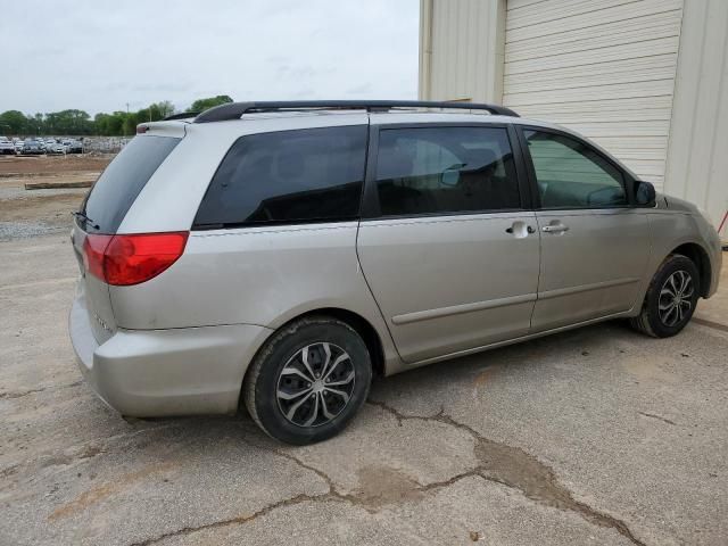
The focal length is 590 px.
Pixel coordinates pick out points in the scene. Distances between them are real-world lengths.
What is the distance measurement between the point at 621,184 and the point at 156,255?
3.15 m

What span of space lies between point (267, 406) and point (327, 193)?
3.58 ft

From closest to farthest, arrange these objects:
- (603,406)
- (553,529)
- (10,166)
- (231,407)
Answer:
(553,529) < (231,407) < (603,406) < (10,166)

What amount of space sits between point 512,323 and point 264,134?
1.91 metres

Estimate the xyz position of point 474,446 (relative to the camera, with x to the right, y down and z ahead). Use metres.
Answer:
(0.57, 0.89, 3.01)

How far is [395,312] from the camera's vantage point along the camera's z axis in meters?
3.15

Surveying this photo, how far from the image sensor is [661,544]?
228 centimetres

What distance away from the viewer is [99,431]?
3215 mm

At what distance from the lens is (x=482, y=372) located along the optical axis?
12.9ft

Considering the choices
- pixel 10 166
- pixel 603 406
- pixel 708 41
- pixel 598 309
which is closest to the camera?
pixel 603 406

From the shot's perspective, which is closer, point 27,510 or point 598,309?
point 27,510

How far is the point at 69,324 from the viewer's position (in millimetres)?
3322

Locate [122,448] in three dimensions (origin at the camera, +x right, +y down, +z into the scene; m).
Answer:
(-1.25, 0.91, 3.04)

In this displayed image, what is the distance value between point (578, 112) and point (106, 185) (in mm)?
7479

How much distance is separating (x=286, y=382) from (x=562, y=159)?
7.69 ft

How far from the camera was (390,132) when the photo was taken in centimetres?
320

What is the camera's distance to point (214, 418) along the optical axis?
132 inches

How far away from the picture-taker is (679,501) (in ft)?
8.34

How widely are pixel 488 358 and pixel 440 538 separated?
1.99 meters

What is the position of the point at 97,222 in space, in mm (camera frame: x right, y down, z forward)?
(-1298, -246, 2854)

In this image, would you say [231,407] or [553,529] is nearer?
[553,529]

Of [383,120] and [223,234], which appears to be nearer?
[223,234]

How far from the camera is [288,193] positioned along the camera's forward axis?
9.39 ft
